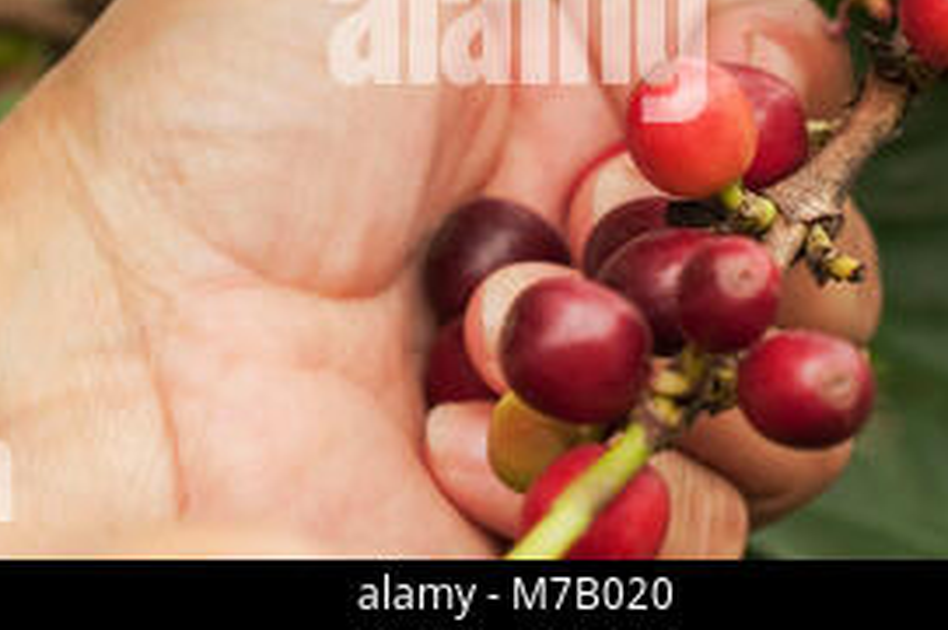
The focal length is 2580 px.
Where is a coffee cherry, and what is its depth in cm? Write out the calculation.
Position in the image: (575, 351)
Edges: (512, 306), (634, 393)
Span in pixels = √((634 − 512)² + (393 − 306)²) = 150 px
Real span ≈ 1.5 cm
Depth = focal length × real span ÷ span in pixels = 2580 × 1.5 ÷ 150 = 25.8 cm
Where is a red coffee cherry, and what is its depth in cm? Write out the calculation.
Position in the image: (610, 523)
Edges: (529, 488), (662, 530)
Span in pixels = √((662 − 529)² + (530 − 488)²) = 139 px
Real span ≈ 1.4 cm
Depth = focal length × real span ÷ span in pixels = 2580 × 1.4 ÷ 139 = 26.0 cm
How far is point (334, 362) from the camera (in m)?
0.348
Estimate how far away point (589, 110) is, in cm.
38.9
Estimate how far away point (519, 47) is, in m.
0.389
